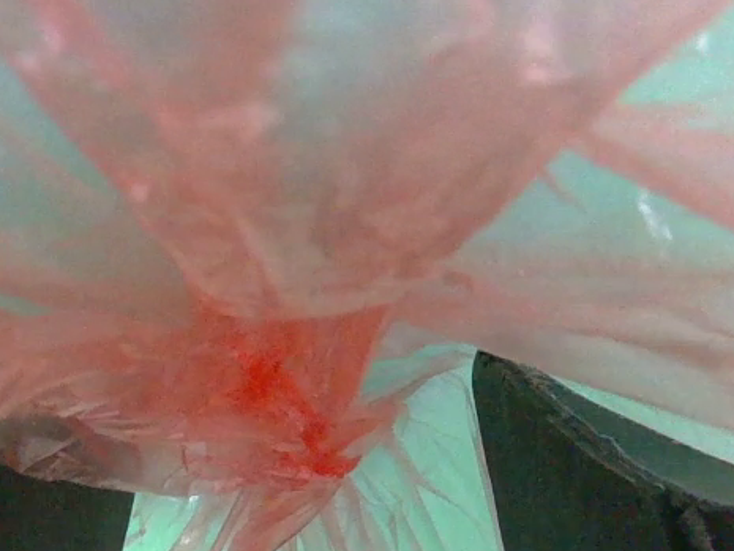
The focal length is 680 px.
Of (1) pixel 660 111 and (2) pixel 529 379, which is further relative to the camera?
(1) pixel 660 111

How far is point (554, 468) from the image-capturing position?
0.330 ft

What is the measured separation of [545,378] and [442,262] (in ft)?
0.143

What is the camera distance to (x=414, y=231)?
0.154m

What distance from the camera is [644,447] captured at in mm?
90

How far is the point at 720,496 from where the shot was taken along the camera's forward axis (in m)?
0.070

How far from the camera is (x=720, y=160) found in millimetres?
168

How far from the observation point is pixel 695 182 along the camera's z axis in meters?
0.166

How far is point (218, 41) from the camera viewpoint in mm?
142

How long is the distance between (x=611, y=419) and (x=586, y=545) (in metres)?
0.020

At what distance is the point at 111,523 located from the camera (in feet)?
0.376

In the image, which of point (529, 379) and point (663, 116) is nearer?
point (529, 379)

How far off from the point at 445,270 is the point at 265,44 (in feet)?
0.208

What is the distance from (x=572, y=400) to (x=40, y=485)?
79 mm

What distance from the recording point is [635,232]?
0.162 metres

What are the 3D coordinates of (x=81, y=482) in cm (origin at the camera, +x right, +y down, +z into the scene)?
(-4.4, 3.2, 10.1)

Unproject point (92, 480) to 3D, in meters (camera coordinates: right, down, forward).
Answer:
(-0.044, 0.033, 0.107)

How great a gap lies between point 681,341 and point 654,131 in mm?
49

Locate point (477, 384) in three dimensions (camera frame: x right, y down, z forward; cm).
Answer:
(2.3, 2.3, 14.7)

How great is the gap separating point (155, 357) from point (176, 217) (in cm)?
3.1

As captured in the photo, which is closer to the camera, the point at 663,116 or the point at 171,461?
the point at 171,461
